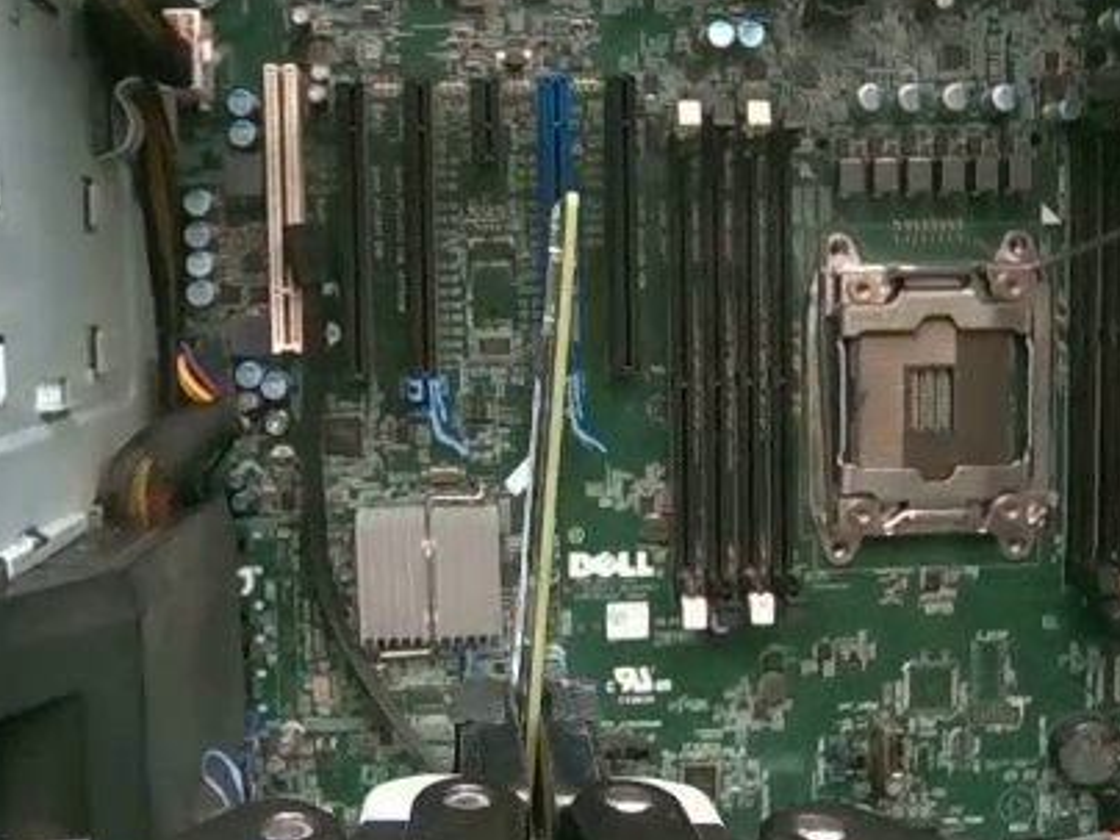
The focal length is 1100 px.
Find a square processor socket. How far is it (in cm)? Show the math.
Position in the image: (930, 381)
Endpoints: (929, 268), (933, 534)
Apparent size = sqrt((933 - 929)^2 + (534 - 268)^2) = 266 px
Real size ≈ 8.3 cm
Depth = focal length * real size / apparent size = 1100 * 8.3 / 266 = 34.3 cm
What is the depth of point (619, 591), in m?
0.345
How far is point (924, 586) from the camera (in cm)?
34.4
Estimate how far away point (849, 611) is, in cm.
34.5
